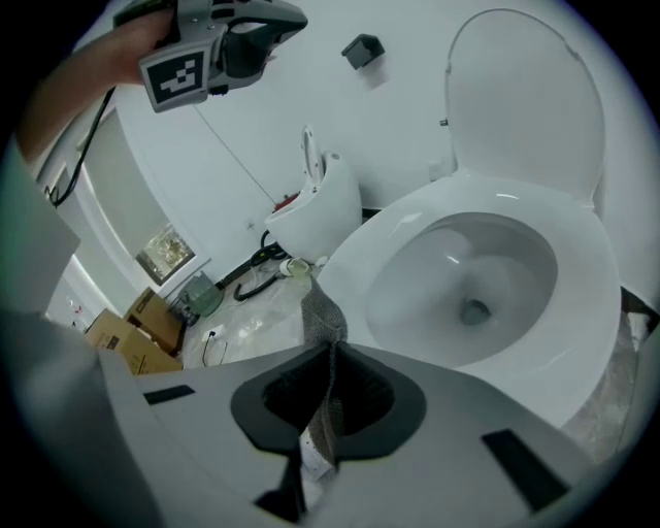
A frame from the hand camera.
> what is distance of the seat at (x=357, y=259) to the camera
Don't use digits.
Nine inches.
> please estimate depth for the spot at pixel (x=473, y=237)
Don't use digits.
Twelve inches.
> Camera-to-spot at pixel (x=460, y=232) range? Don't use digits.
Twelve inches.
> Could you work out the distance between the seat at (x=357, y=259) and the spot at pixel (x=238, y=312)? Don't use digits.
Forty-eight inches.
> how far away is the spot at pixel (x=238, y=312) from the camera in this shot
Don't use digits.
Forty-two inches.
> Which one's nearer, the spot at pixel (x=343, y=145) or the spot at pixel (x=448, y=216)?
The spot at pixel (x=448, y=216).
